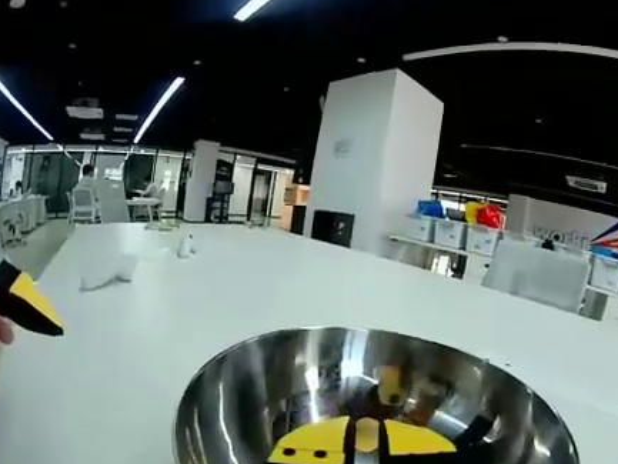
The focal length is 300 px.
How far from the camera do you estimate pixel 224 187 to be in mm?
6502

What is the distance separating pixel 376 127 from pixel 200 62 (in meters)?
2.567

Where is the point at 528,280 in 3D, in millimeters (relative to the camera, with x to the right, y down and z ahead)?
(941, 184, 1037)

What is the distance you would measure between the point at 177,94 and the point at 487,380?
5596mm

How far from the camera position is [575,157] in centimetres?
338.3

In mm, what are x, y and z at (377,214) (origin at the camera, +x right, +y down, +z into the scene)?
(658, -172, 2869)

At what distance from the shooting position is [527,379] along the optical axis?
0.292 metres

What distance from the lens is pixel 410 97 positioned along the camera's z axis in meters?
2.998

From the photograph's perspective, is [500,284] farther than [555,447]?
Yes

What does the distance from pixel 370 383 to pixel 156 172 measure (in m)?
7.482

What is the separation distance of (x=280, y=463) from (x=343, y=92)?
3.799 m

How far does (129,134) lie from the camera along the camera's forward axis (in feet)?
19.960

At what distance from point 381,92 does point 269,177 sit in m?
3.417

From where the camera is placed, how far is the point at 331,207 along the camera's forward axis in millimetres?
3322

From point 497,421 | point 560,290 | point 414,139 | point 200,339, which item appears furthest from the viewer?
point 414,139

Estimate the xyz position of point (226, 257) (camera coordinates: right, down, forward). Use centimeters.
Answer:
(-24.6, 7.0, 86.8)

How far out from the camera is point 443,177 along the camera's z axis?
6.023m

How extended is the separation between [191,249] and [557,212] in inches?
333.64

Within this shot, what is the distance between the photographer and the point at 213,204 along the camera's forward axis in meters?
6.508

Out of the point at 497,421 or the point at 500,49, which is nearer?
the point at 497,421

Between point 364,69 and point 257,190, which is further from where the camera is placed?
point 257,190

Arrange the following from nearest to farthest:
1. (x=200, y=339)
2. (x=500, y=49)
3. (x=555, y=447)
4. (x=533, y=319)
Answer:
(x=555, y=447) < (x=200, y=339) < (x=533, y=319) < (x=500, y=49)

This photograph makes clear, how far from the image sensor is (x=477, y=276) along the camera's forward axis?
204.0 cm
